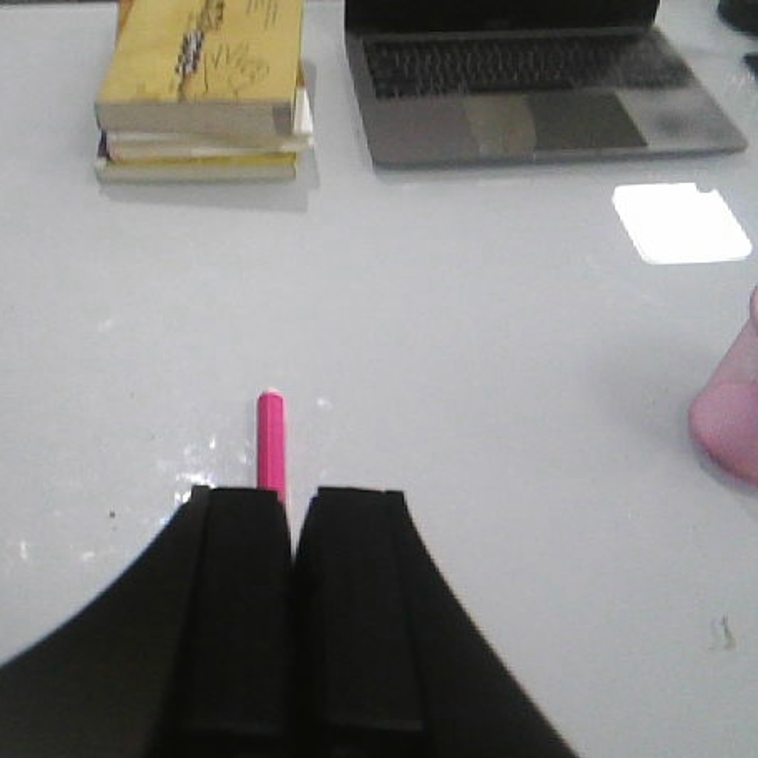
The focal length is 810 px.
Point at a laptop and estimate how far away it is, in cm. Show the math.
Pixel: (464, 82)
Edges: (354, 83), (698, 83)
Apparent span = 698 - 354 = 344 px
Real span: about 29.6 cm
Depth = focal length * real span / apparent span = 810 * 29.6 / 344 = 69.7 cm
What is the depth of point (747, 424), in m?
0.433
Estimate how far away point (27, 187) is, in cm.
62.3
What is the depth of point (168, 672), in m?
0.074
